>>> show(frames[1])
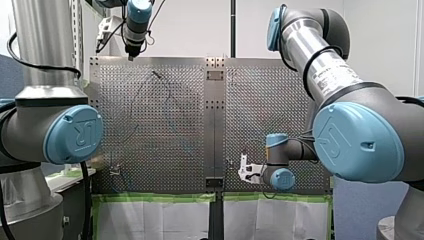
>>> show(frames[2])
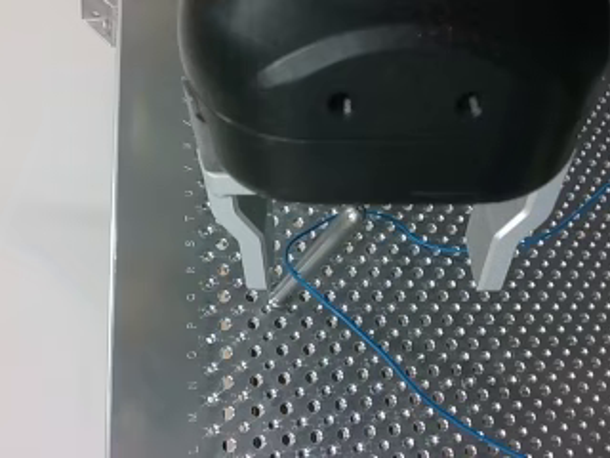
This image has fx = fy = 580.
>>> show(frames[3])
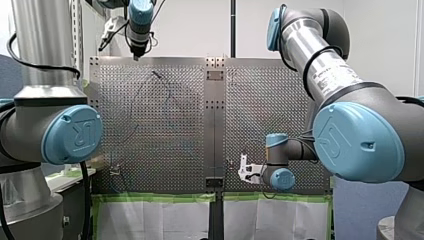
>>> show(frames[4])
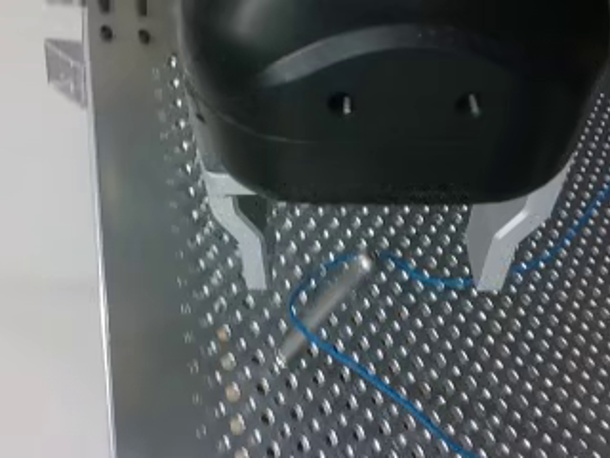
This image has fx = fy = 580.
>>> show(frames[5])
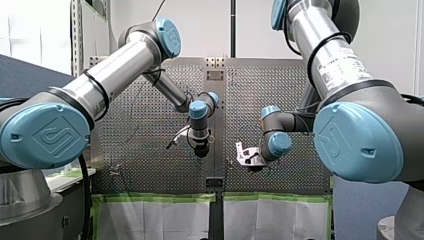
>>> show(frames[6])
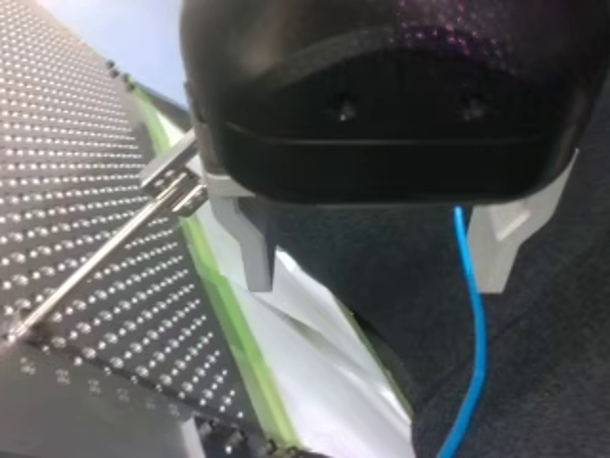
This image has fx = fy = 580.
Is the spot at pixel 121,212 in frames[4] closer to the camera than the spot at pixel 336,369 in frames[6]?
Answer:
yes
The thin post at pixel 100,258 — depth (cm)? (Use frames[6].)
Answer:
29.8 centimeters
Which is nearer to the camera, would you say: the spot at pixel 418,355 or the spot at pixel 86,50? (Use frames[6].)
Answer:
the spot at pixel 86,50
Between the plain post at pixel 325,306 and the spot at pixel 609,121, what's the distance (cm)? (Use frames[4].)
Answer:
48.7 centimeters
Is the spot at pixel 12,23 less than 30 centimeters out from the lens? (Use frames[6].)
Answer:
no
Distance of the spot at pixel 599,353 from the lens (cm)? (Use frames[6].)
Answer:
65.1 centimeters
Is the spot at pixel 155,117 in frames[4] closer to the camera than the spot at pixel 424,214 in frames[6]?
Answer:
yes
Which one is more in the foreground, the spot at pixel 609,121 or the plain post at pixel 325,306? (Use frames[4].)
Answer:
the plain post at pixel 325,306
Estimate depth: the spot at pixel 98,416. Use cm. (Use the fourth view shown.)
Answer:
34.8 centimeters
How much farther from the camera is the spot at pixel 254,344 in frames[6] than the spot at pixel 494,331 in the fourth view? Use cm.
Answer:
7.6 centimeters
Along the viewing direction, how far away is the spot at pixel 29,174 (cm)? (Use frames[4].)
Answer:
41.6 centimeters
